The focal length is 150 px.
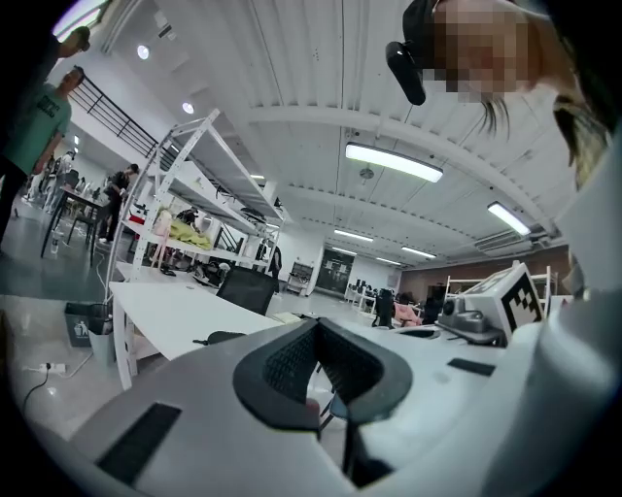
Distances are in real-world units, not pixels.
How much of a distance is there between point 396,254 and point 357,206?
2.807m

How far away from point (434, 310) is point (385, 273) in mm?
2034

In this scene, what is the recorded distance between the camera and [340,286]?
5.109 meters

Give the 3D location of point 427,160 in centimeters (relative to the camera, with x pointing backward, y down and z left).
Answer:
(-148.0, -113.4, -149.2)

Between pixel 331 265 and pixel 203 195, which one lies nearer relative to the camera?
pixel 203 195

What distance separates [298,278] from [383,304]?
334.8 cm

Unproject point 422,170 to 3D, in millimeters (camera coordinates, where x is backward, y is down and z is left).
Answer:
(-1325, -864, -1227)

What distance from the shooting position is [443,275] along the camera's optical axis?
3860mm

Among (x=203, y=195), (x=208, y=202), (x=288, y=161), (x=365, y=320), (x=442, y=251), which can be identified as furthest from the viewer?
(x=442, y=251)

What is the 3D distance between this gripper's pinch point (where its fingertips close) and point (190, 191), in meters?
1.410

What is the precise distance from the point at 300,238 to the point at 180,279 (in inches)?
165.50

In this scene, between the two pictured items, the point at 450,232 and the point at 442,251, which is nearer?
the point at 450,232

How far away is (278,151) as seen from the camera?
225.0 cm

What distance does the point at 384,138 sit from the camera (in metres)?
1.456

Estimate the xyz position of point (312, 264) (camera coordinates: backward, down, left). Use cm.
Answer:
(-514.9, 63.1, 3.2)

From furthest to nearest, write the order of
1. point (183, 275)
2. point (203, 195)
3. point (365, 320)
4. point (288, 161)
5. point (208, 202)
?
1. point (365, 320)
2. point (288, 161)
3. point (183, 275)
4. point (208, 202)
5. point (203, 195)

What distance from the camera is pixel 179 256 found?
3403 millimetres

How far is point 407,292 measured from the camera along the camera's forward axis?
4.720 m

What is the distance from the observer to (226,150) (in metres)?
0.979

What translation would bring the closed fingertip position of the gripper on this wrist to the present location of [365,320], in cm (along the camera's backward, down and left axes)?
(-296.4, 166.0, -120.1)

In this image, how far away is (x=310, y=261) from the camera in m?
5.175

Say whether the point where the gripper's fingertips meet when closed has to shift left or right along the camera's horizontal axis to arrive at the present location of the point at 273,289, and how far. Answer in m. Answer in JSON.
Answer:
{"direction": "left", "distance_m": 0.348}

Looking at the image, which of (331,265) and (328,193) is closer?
(328,193)

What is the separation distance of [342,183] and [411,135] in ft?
5.304

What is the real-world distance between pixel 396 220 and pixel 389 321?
2310 millimetres

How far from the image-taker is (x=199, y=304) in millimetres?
666

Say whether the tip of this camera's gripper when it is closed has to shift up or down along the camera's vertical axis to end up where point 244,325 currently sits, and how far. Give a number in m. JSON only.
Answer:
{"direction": "down", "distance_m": 0.348}
